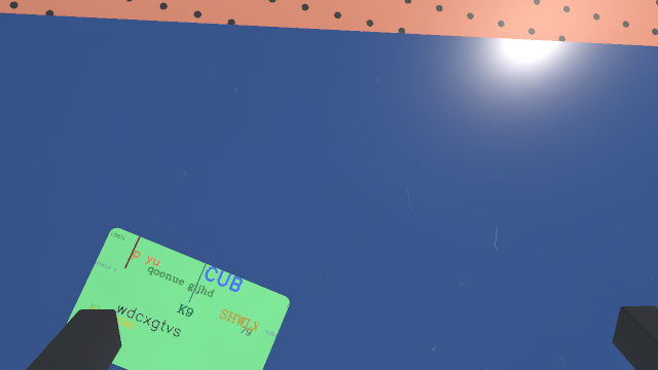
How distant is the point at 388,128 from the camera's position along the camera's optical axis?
0.234 m

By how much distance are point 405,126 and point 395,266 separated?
2.62 inches

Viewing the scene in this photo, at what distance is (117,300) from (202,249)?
1.65 inches

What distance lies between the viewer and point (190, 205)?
222 mm

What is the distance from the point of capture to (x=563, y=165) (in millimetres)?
241

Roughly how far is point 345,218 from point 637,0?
0.192 meters

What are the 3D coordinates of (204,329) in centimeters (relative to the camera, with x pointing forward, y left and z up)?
(21.6, 5.5, -6.4)

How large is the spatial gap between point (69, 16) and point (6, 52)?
0.032 m

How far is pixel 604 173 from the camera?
0.242 metres

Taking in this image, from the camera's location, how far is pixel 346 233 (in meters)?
0.227

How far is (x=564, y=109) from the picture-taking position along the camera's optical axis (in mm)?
244

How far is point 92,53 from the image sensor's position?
0.225m

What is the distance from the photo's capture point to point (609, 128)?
24.5 centimetres

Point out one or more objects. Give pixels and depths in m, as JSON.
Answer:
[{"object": "card", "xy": [180, 308], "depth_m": 0.216}]

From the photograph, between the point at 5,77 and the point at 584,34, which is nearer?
the point at 5,77

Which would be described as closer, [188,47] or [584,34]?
[188,47]

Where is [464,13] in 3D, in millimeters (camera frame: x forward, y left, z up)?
(246, -68, 86)
